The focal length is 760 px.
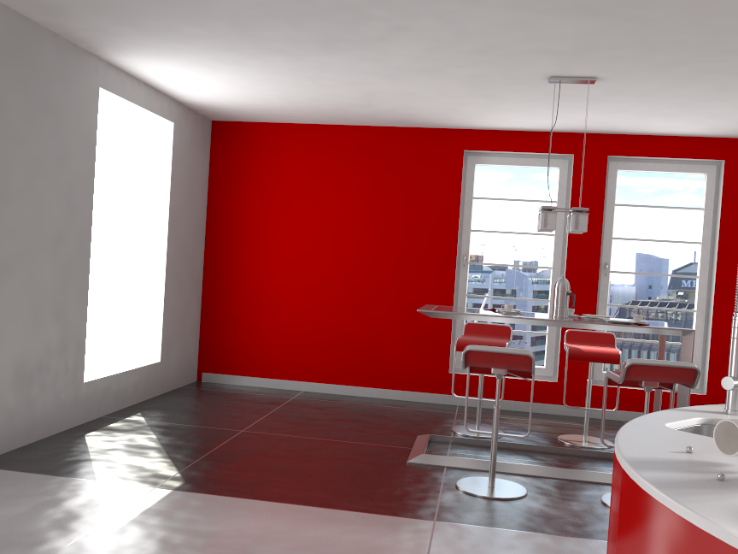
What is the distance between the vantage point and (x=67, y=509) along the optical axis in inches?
142

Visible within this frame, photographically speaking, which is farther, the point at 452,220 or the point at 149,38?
the point at 452,220

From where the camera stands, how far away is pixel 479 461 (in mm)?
4911

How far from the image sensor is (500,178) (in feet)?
23.7

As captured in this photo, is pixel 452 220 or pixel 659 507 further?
pixel 452 220

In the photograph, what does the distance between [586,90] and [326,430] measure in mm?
3115

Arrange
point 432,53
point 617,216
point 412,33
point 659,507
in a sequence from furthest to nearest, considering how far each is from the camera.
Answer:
point 617,216 > point 432,53 > point 412,33 > point 659,507

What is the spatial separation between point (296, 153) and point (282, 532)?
4571 mm

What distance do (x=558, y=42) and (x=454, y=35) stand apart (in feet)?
1.94

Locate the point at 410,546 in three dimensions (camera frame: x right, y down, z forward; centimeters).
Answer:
(19, 123, 343)

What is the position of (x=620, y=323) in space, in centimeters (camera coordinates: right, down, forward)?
(157, 29, 476)

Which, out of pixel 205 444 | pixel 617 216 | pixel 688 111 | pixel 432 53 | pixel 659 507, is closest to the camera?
pixel 659 507

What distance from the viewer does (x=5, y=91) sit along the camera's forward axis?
432cm

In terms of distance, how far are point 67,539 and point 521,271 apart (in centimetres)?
496

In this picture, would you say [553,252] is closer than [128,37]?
No

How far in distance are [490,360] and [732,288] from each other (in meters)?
3.61

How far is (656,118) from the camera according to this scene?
20.3 feet

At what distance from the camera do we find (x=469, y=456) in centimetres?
519

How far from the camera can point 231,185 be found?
7489 millimetres

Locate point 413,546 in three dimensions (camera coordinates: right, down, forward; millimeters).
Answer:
(204, 1227, 3436)

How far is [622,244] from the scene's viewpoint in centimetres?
706

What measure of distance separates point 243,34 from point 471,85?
5.71ft

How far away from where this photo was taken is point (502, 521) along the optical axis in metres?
3.87
